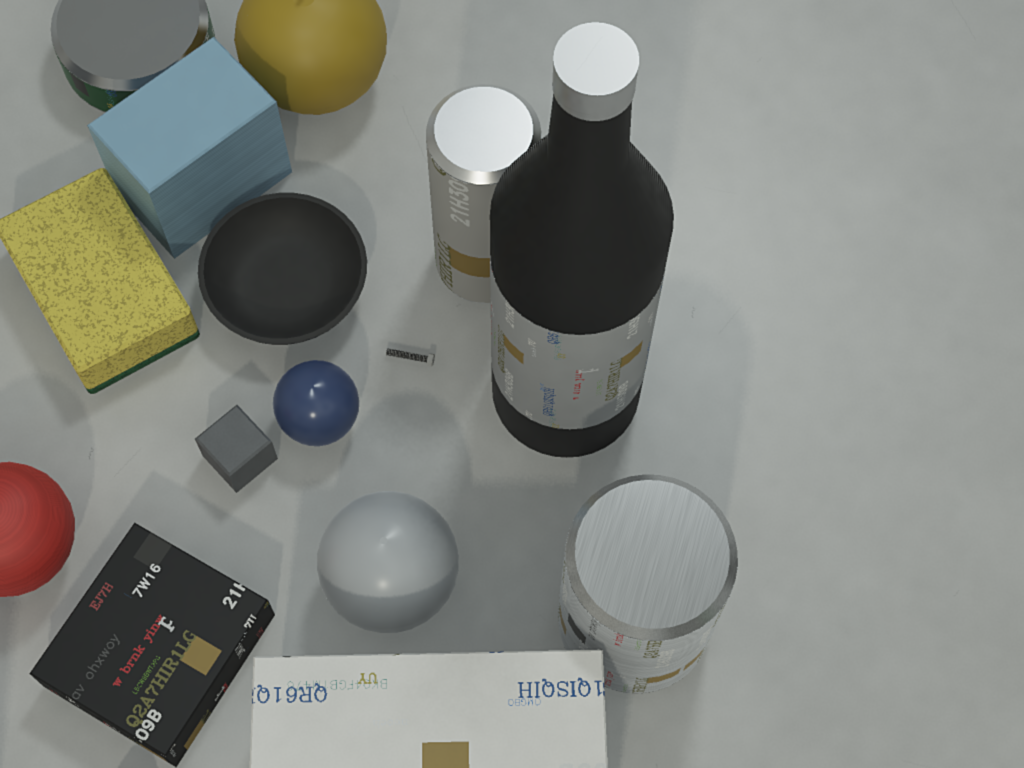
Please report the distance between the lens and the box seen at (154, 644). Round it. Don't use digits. seventy-nine centimetres
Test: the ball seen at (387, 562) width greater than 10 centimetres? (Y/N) N
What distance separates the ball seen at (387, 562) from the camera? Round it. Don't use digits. seventy-seven centimetres
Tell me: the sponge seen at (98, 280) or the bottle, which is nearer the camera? the bottle
